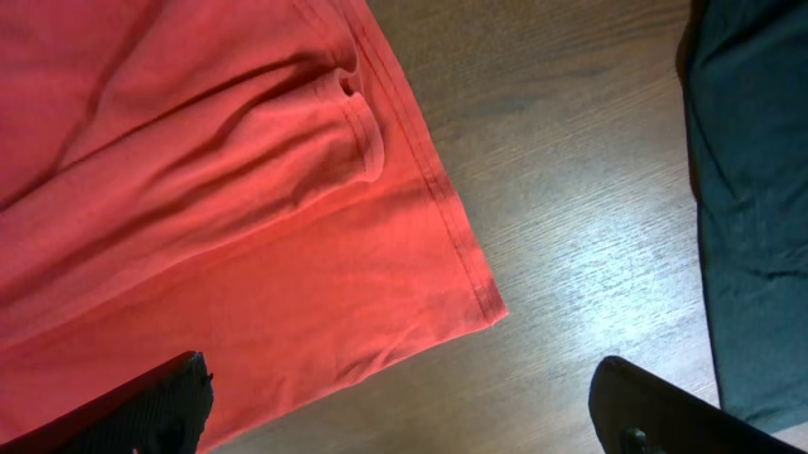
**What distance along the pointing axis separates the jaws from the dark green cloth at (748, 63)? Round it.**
I'd say 20 cm.

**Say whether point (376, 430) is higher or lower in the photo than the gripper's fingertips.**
In the photo, point (376, 430) appears lower than the gripper's fingertips.

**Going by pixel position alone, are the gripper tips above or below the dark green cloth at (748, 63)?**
In the camera image, the gripper tips are below the dark green cloth at (748, 63).

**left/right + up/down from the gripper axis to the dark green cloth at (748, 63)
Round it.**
I'd say 21 cm right and 6 cm up.

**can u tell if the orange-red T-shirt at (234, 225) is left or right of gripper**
The answer is left.

